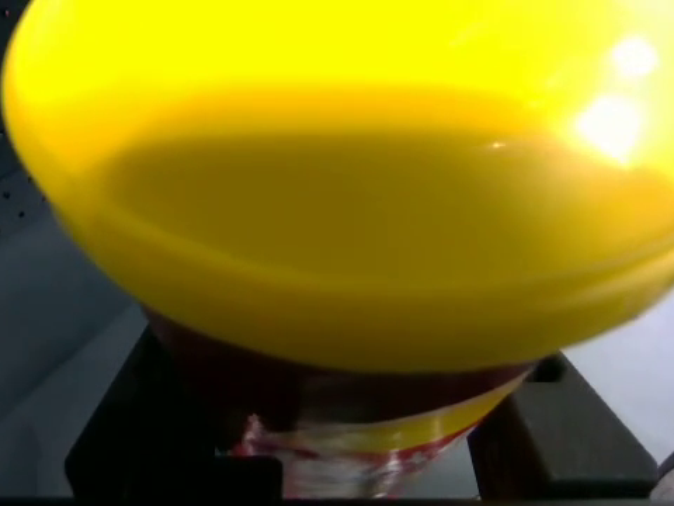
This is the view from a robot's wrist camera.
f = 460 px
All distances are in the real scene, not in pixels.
- distance from the spot at <671, 385> to the spot at <6, 253>: 59 cm.
- camera-to-spot at <27, 273> distance: 37 cm.
- the spot at <45, 420> z distance from camera: 29 cm.
- depth to the spot at <7, 366>: 32 cm.
- less depth (the spot at <6, 253> vs the spot at <58, 484>): The spot at <58, 484>.
- the spot at <14, 222> z distance from camera: 40 cm.
- the spot at <671, 385> depth from viewpoint: 41 cm.
